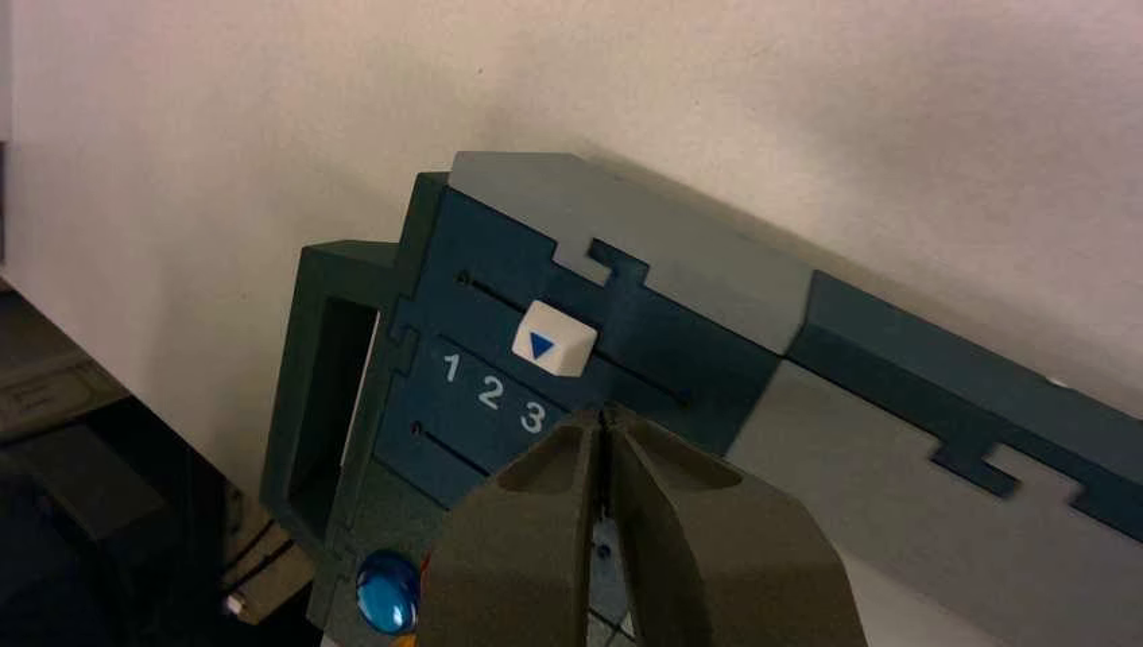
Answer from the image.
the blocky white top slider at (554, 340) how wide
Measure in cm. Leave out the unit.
2.0
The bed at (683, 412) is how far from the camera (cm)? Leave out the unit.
Can't see any bed.
